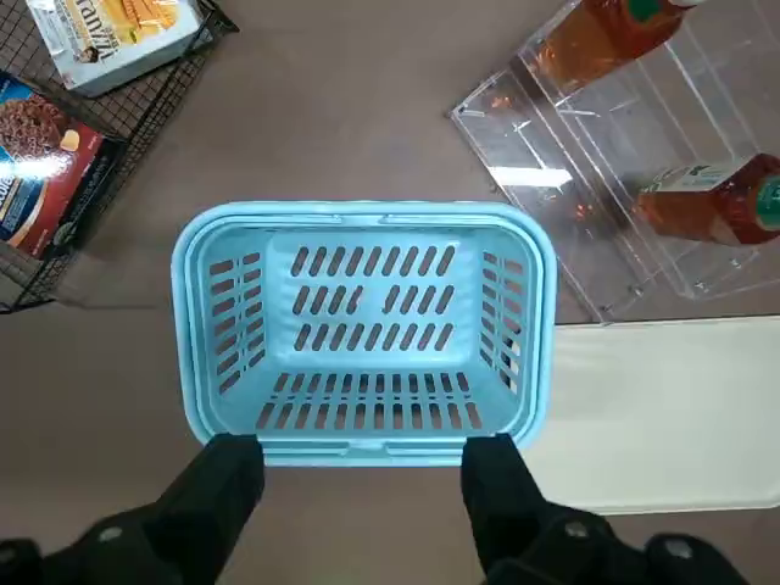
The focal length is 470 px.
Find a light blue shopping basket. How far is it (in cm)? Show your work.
Location: (367, 218)
Endpoints: (176, 334), (553, 334)
Size in the image = 553 − 176 = 377 px
True size ≈ 32.1 cm
Distance from the camera = focal length × true size ÷ size in the image = 470 × 32.1 ÷ 377 = 40.0 cm
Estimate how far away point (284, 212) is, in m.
0.38
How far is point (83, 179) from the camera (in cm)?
49.2
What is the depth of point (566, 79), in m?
0.43
